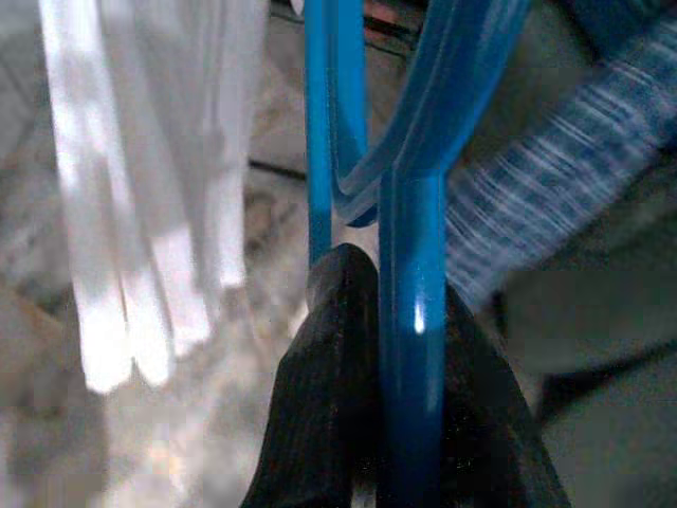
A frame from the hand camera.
Along the camera's viewing axis, the point at <217, 432> is 25.1 inches out.
Along the camera's viewing axis, the point at <278, 278> is 31.4 inches out.
Along the camera's viewing axis, the point at <644, 198> is 21.5 inches out.
Along the camera's viewing axis, the point at <233, 330> is 28.5 inches out.
